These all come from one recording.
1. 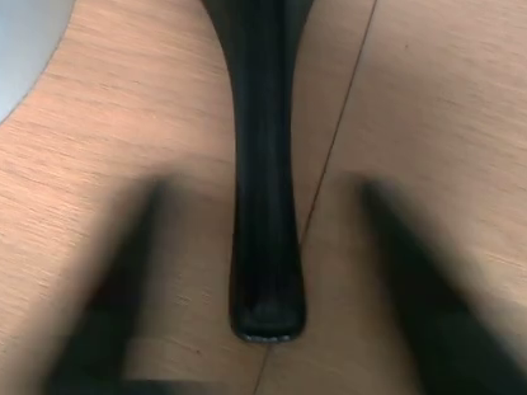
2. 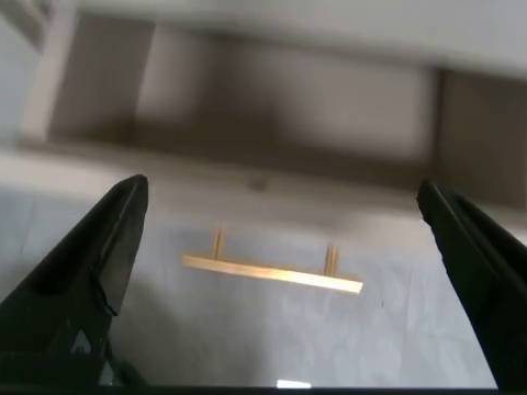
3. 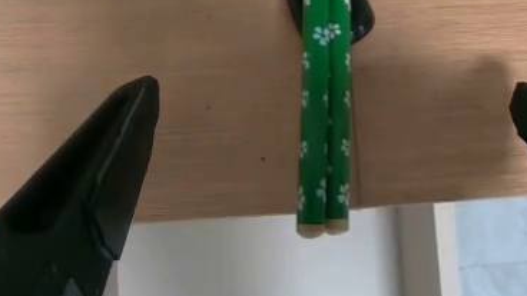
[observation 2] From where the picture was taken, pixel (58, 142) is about 259 millimeters away.
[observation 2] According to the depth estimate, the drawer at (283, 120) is 384 millimeters from the camera.
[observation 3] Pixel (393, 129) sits 140 millimeters from the camera.
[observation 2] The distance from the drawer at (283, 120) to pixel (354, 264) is 399 millimeters.
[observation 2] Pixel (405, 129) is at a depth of 385 millimeters.
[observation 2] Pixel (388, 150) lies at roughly 384 millimeters from the camera.
